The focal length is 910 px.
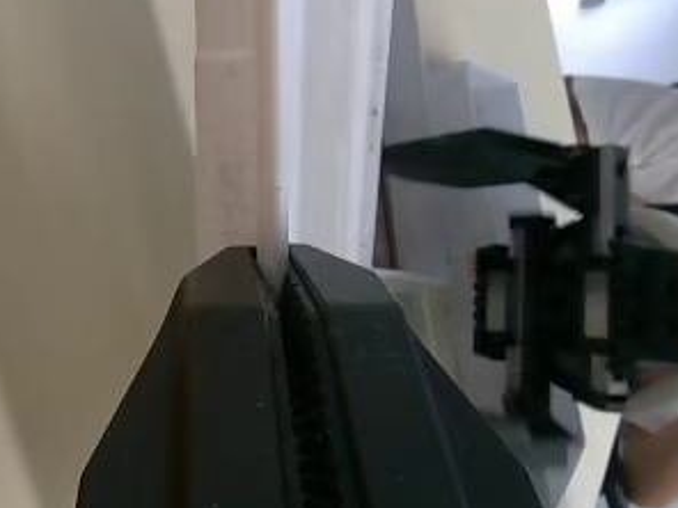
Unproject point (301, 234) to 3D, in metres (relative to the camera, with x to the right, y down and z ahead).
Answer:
(-0.005, -0.002, 0.112)

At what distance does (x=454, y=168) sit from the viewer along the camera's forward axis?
0.275 metres

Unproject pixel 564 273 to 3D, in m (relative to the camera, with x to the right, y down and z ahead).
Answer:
(0.065, 0.005, 0.281)

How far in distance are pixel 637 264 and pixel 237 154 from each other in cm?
19.7

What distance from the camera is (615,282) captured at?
268 mm

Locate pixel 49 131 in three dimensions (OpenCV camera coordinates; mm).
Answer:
(-63, -27, 188)

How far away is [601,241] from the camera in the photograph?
0.271 metres

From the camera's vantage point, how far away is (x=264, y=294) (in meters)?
0.082

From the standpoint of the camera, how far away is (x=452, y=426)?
7.2 centimetres

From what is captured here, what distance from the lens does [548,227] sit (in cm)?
29.1

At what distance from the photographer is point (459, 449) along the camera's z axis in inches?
2.74

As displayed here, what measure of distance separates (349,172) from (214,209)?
2.6 centimetres

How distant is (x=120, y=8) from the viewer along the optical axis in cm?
21.8

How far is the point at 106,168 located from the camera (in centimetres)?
20.4
